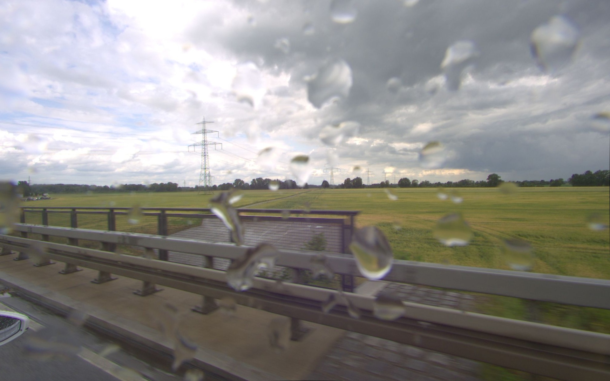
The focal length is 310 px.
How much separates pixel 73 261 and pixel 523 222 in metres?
49.3

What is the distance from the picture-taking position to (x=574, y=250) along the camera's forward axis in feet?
80.6

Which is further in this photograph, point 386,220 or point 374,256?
point 386,220

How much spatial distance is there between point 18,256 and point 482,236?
33.8 m

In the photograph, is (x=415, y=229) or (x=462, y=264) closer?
(x=462, y=264)

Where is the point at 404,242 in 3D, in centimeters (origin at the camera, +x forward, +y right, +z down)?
(2783, 881, 398)

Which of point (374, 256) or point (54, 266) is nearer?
point (54, 266)

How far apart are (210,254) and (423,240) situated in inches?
804

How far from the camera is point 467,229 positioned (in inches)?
1419

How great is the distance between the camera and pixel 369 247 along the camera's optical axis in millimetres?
26150

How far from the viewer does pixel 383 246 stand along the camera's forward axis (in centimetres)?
2607

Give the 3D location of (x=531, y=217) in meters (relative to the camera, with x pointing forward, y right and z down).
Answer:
(48.31, 35.05, 3.08)

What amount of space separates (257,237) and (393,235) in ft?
96.7

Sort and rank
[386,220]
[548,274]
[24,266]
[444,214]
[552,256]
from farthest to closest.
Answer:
[444,214], [386,220], [552,256], [548,274], [24,266]

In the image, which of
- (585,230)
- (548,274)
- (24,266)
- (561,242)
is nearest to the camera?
(24,266)

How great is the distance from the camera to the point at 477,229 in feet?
122

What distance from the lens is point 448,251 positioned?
24016 mm

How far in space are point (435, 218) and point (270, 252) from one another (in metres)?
30.8

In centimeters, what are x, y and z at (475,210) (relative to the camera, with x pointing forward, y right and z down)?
(6147, 3349, 279)

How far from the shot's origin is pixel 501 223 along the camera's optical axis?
135ft

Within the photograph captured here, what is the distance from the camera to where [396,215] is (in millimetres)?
55388

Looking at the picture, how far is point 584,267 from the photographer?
62.0 ft

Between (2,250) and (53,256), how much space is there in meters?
4.97
